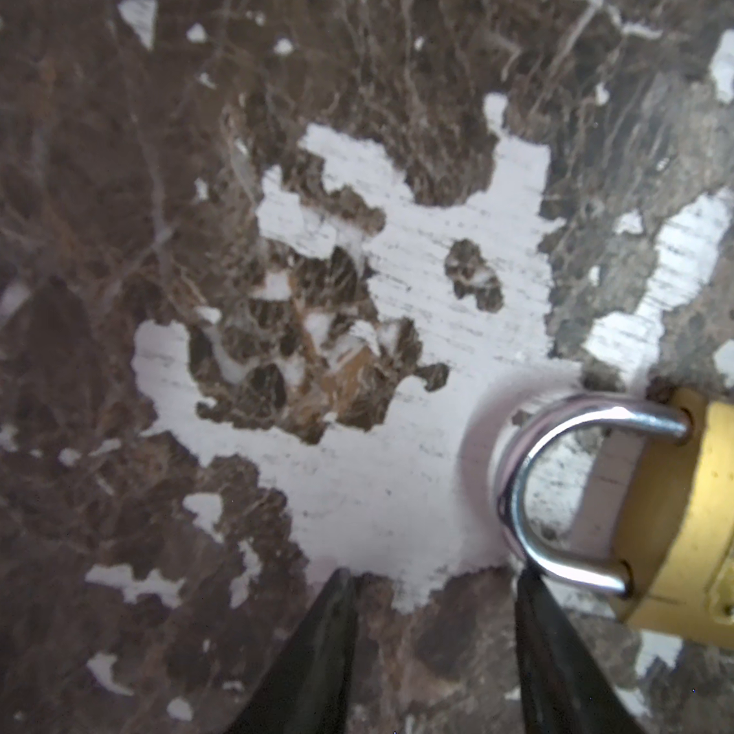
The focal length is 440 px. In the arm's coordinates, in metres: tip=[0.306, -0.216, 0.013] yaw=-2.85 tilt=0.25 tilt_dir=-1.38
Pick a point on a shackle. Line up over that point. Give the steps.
Shackle: pixel (521, 489)
Going straight down, the gripper lands at: (427, 576)
Offset right in the picture ≈ 0.020 m
Offset up in the picture ≈ 0.023 m
Picture right, in the arm's axes = (cos(yaw), sin(yaw)) = (cos(-2.85), sin(-2.85)) = (-0.958, -0.287)
Picture up, in the arm's axes = (-sin(yaw), cos(yaw)) = (0.287, -0.958)
Move = offset right · picture right + offset up · picture up = 0.020 · (-0.958, -0.287) + 0.023 · (0.287, -0.958) = (-0.013, -0.028) m
Target = tip + move = (0.306, -0.216) + (-0.013, -0.028) = (0.293, -0.244) m
Length of the move = √((-0.013)² + (-0.028)²) = 0.031 m
Lined up to begin with (within 0.02 m)? 0.031 ≥ 0.02, so no
